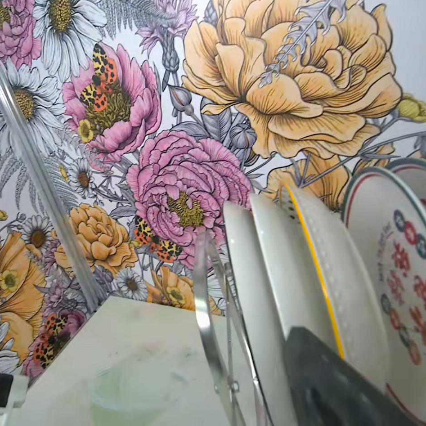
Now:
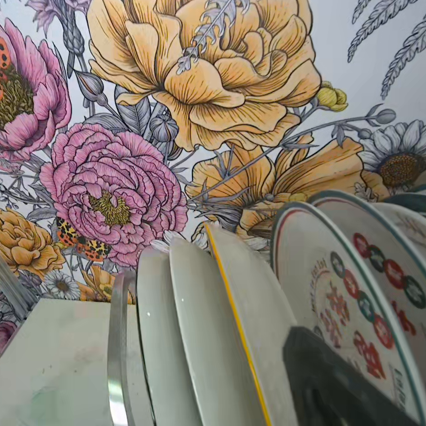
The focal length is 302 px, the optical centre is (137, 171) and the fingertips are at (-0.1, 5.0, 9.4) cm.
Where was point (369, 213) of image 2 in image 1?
out of view
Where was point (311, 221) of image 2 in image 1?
[382, 183]
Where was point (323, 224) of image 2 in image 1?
[393, 183]
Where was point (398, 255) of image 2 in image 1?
out of view
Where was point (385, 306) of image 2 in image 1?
out of view
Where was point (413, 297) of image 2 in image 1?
out of view
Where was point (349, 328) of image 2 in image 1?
[410, 276]
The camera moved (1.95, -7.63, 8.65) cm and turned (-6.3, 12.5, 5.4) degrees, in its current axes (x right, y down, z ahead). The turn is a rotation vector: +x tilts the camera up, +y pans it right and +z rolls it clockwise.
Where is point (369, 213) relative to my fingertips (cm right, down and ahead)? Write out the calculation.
In image 1: out of view, so can't triangulate
Depth by eye ~ 19.5 cm
Right of the camera ~ 15.1 cm
Down from the camera ~ 2.5 cm
From the fingertips = (right, down, depth) - fingertips = (15.1, 2.5, 19.5) - (-0.1, 5.0, 9.4) = (15.2, -2.5, 10.1) cm
Is that point where the fingertips would close? no
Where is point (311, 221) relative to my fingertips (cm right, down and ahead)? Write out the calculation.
In image 1: (382, 183)
Lens distortion: small
With the camera's turn undone = (382, 183) rotated by (6.3, -12.5, -5.4) degrees = (287, 133)
Disparity in y = 133 - 221 = -88 px
Pixels from centre = 133 - 171 = -38 px
Depth = (focal length * move down - pixels from centre * move ahead) / disparity = (302 * (-7.63) - (-38) * 8.65) / (-88) = (-2304.26 - (-328.7)) / (-88) = -1975.56 / (-88) = 22.4 cm
Right of the camera ~ 12.9 cm
Down from the camera ~ 3.4 cm
From the fingertips = (right, down, depth) - fingertips = (12.9, 3.4, 22.4) - (-0.1, 5.0, 9.4) = (13.0, -1.6, 13.0) cm
Is that point where the fingertips would close? no
